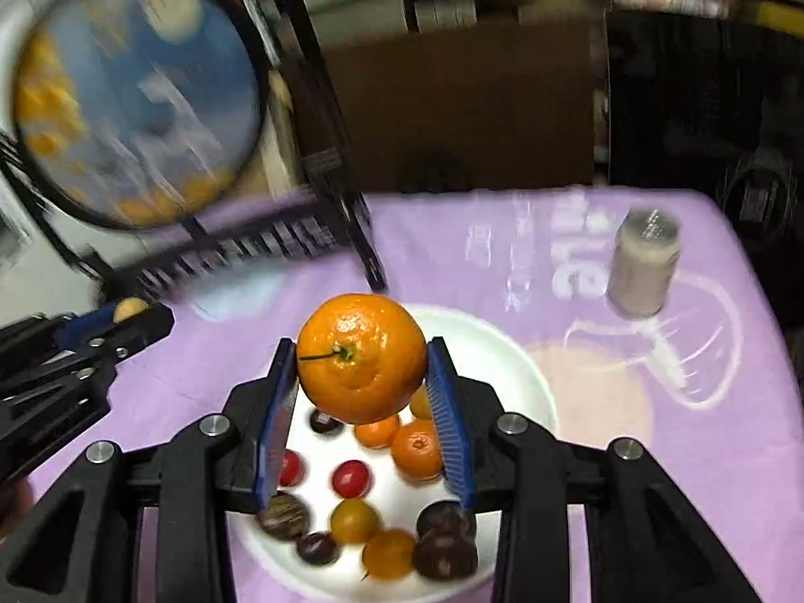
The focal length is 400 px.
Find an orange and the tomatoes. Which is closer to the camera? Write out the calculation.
Orange: at (361, 357), depth ~ 10.7 cm
Tomatoes: at (351, 479), depth ~ 25.3 cm
Comparison: 10.7 < 25.3
Answer: orange
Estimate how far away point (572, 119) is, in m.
0.88
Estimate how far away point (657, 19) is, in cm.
57.4
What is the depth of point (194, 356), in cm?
43.2
